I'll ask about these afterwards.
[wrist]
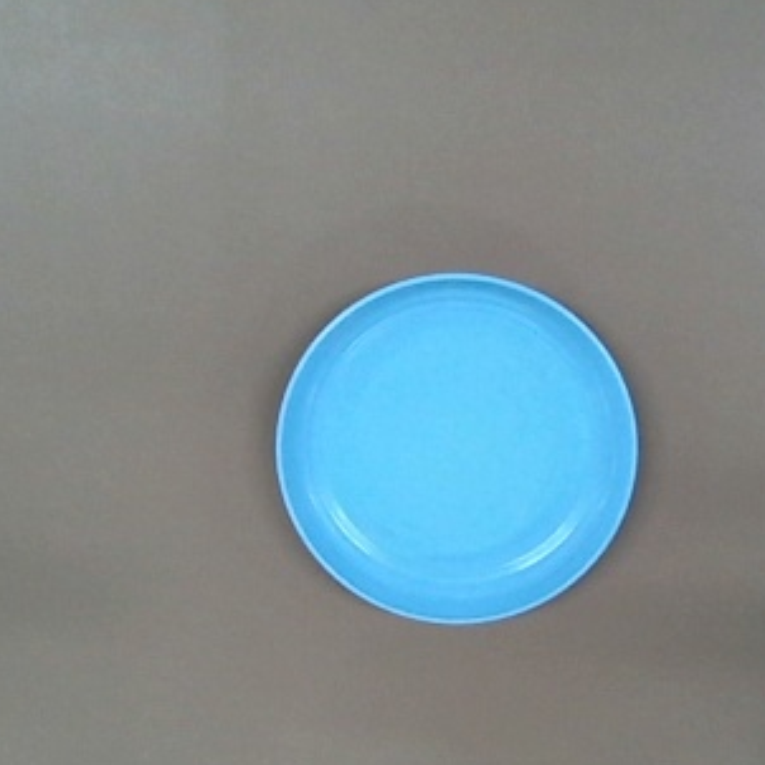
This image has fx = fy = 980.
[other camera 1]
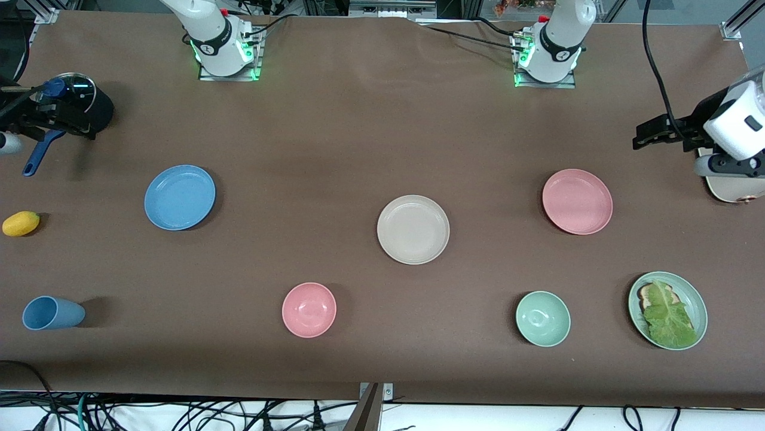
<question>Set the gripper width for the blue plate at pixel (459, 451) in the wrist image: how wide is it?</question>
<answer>204 mm.</answer>
